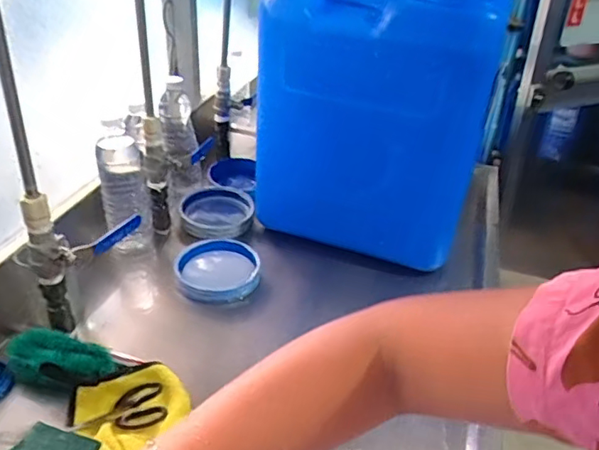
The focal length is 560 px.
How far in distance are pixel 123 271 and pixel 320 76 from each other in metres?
0.43

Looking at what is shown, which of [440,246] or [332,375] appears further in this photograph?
[440,246]

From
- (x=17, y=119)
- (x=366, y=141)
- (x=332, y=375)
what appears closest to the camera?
(x=332, y=375)

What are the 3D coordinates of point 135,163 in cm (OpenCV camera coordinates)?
(-23.8, -8.9, 81.6)

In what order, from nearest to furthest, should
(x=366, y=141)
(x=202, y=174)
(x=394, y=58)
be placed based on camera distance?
(x=394, y=58) → (x=366, y=141) → (x=202, y=174)

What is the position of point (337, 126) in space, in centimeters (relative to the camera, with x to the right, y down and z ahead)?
(5.2, -13.6, 76.5)

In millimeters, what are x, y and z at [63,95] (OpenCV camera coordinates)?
(-339, -186, 808)

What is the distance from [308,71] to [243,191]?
1.029ft

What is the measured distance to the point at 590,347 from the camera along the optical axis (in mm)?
259

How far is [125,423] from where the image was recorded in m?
0.59

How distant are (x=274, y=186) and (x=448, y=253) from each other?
0.965 feet

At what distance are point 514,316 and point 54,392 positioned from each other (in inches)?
21.25

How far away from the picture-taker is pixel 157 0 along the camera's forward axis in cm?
105.6

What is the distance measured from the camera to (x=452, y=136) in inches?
31.23

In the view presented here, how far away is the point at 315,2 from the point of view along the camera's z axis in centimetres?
72.8

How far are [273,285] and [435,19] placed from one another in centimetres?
41.9

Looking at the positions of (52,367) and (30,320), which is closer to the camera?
(52,367)

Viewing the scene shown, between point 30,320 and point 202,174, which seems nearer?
point 30,320

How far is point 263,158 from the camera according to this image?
83.4 cm

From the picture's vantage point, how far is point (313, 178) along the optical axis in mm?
826

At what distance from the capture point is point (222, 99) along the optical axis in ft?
3.32

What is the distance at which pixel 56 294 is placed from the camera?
0.66 metres

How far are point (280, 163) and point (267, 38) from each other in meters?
0.18
